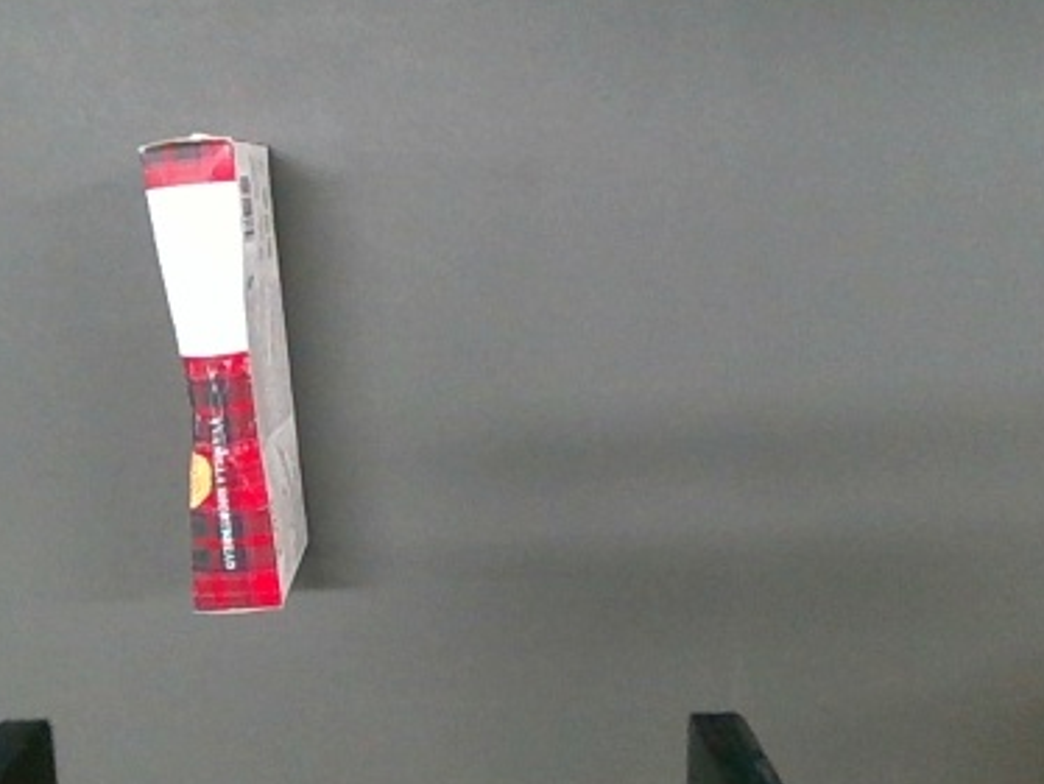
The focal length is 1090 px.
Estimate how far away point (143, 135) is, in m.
0.525
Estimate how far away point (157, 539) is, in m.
0.568
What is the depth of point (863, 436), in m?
0.554
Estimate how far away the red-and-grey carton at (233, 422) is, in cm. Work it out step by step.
Physical size: about 21.0 cm
Edges: (201, 134), (254, 608)
Apparent size = sqrt((254 - 201)^2 + (608 - 134)^2) = 477 px
Depth = focal length * physical size / apparent size = 1090 * 21.0 / 477 = 48.0 cm
